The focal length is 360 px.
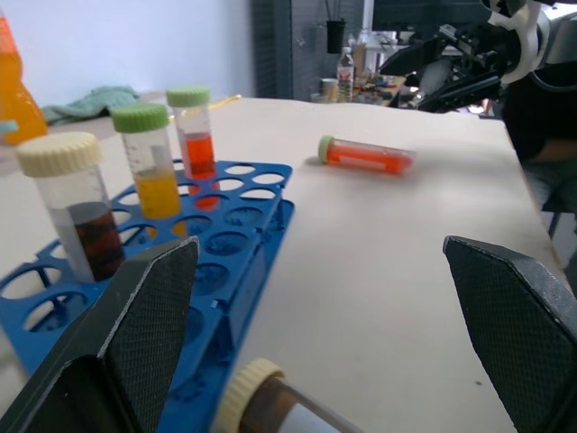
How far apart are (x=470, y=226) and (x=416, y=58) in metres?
0.188

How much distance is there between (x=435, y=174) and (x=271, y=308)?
0.907 ft

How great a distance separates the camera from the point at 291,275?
0.260m

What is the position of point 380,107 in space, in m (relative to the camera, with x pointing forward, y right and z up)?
(0.744, 0.183, 0.229)

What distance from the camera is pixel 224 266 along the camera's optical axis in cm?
20.3

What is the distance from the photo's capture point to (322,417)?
0.460ft

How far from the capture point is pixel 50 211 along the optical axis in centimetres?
17.7

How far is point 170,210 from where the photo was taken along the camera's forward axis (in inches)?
10.12

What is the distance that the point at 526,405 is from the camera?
66 mm

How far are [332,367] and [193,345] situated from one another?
77 mm

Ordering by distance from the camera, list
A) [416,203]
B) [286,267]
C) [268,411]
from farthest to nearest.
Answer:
1. [416,203]
2. [286,267]
3. [268,411]

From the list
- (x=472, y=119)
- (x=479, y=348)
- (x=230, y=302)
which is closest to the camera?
(x=479, y=348)

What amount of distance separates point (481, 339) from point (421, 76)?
37.6 centimetres

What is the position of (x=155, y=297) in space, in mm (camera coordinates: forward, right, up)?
(73, -28, -16)

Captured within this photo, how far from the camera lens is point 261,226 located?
0.792 feet

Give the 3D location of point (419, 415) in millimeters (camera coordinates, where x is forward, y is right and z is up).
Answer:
(165, 59, -92)

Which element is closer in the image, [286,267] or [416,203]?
[286,267]

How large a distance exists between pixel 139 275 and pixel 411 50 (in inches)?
15.15

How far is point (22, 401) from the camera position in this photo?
0.051 m

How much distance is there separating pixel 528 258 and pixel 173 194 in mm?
228

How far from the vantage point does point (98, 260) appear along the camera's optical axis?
0.191 meters

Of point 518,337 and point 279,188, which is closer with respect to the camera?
point 518,337

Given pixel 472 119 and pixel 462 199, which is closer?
pixel 462 199
